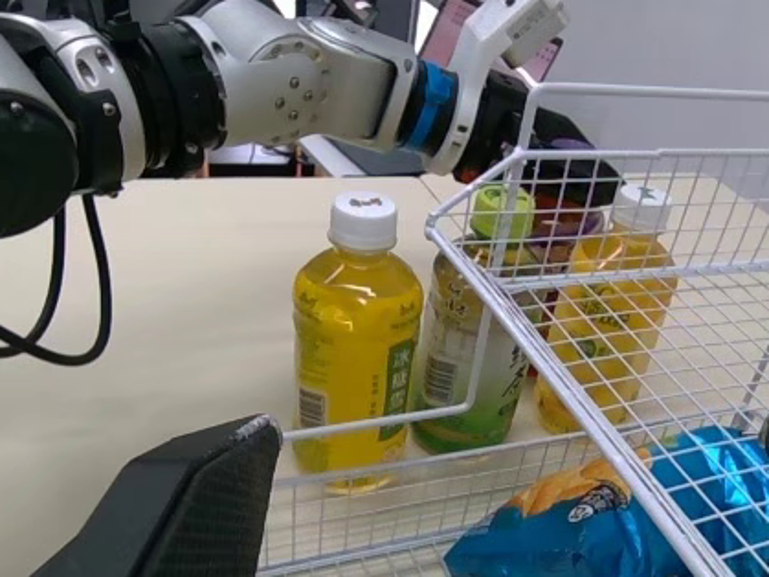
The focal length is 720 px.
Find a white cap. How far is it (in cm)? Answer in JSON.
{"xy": [364, 219], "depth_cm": 33.1}
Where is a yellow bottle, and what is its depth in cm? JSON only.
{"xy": [604, 331], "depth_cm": 41.2}
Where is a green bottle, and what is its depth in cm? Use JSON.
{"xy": [454, 304], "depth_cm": 38.5}
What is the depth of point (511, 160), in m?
0.284
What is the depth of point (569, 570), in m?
0.291
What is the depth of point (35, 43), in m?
0.278
